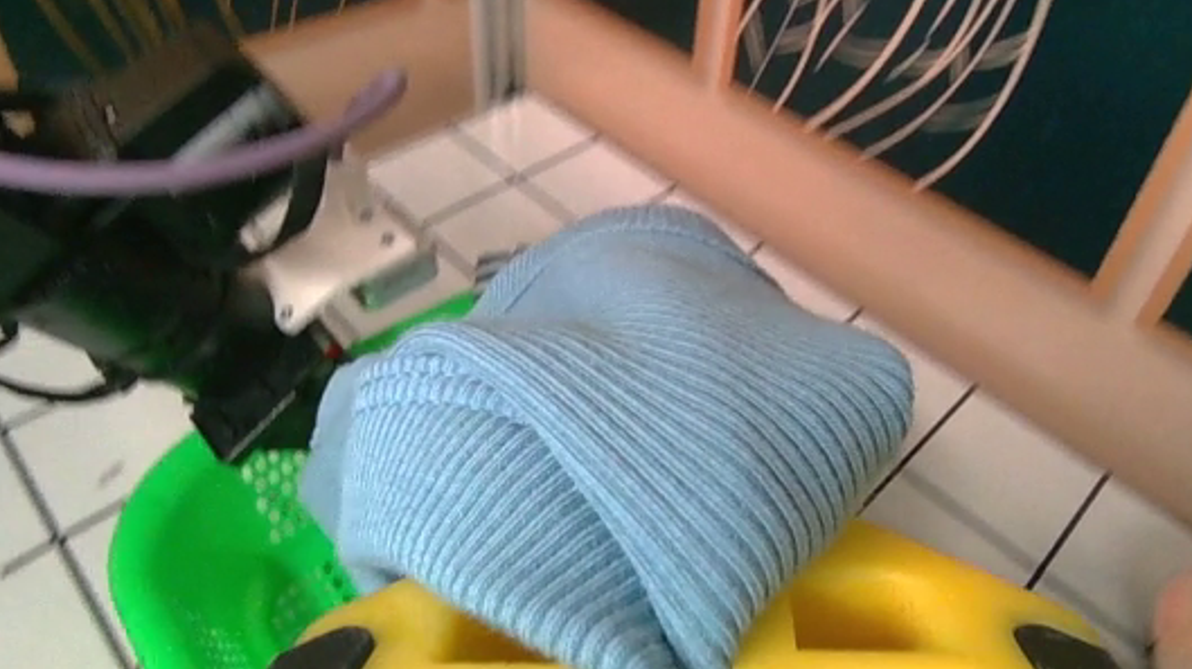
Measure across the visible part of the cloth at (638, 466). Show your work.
Physical size ≈ 3.8 cm
Opposite edges: (417, 331), (800, 565)
Apparent size = sqrt((800 - 417)^2 + (565 - 331)^2) = 449 px
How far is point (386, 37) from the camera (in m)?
0.811
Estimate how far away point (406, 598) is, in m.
0.068
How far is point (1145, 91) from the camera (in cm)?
49.1
